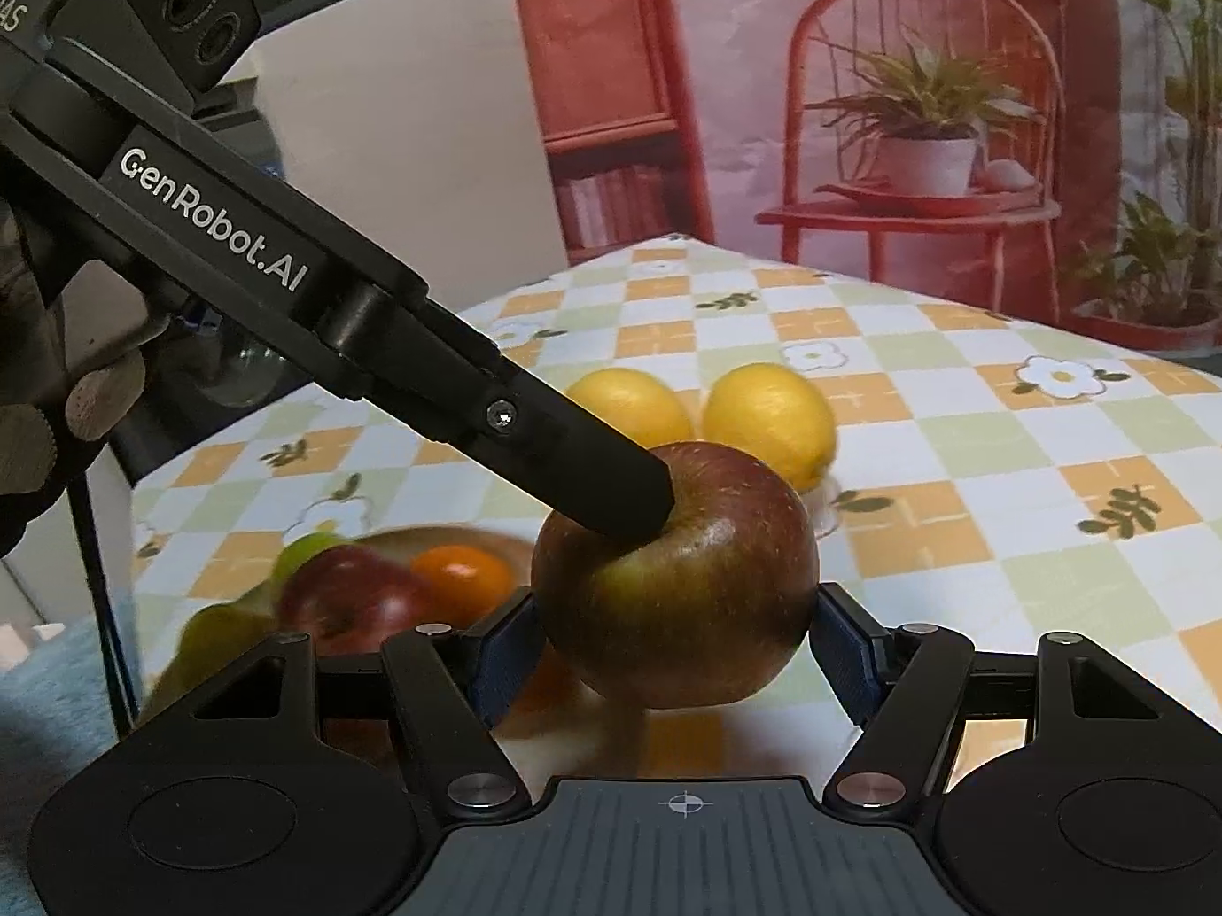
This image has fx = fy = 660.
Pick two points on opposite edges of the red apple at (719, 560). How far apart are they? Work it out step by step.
Real size ≈ 5.7 cm
Endpoints: (565, 659), (804, 507)
Size in pixels = √((804 - 565)² + (659 - 507)²) = 283 px
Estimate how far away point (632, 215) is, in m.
0.87
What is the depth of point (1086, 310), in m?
0.90
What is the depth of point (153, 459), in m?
0.79
